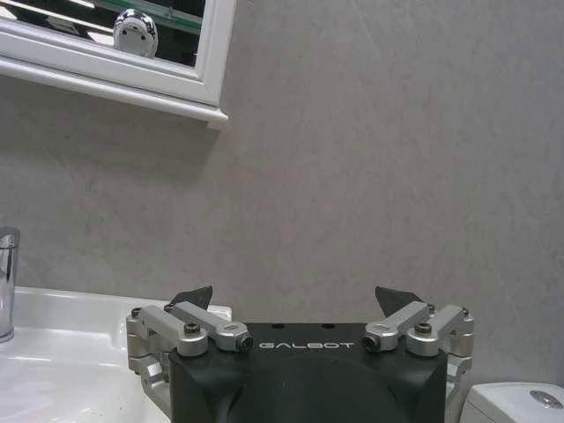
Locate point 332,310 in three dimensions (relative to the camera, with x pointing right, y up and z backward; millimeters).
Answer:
(134, -232, -811)

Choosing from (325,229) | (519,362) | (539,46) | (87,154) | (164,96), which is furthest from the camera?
(519,362)

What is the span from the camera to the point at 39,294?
0.631 m

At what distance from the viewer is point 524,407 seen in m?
0.843

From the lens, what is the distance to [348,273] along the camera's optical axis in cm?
81.0

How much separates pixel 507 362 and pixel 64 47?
127.7 cm

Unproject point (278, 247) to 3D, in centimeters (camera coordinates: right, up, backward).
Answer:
(0.4, -7.6, -76.0)

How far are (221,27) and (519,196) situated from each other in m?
0.866

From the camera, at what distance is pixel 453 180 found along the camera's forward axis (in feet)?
2.806

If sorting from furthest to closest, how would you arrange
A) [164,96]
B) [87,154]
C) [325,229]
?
[325,229] → [87,154] → [164,96]

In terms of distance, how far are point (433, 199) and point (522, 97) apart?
0.370 m

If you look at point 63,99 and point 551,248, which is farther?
point 551,248

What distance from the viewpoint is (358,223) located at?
801 mm

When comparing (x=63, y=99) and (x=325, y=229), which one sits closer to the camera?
(x=63, y=99)

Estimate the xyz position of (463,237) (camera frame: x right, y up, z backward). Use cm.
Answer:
(48.7, -6.4, -88.2)

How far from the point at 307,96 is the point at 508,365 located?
0.942 metres

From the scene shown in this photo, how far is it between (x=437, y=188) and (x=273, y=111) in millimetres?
450

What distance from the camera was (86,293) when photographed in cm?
67.2

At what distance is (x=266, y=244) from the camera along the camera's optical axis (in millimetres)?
753

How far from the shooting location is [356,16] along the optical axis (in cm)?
74.3

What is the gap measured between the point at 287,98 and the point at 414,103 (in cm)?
31.2

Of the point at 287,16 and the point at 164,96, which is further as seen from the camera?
the point at 287,16

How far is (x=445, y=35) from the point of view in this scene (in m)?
0.806
